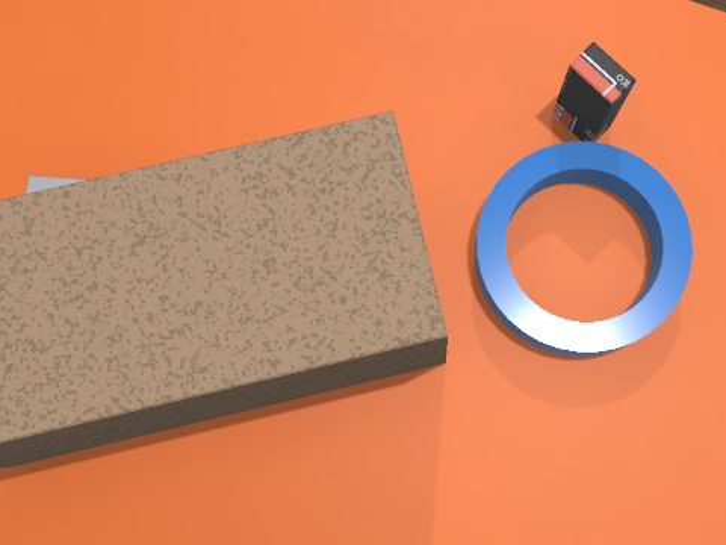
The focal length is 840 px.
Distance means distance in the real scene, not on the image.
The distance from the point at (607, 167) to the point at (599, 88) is 4.6 centimeters.
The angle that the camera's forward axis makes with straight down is 12 deg.
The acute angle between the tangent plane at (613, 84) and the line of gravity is 90 deg.
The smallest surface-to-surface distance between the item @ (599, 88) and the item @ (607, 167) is 0.5 centimeters.
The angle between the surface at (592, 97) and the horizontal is 89 deg.
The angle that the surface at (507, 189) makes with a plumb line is 90 deg.
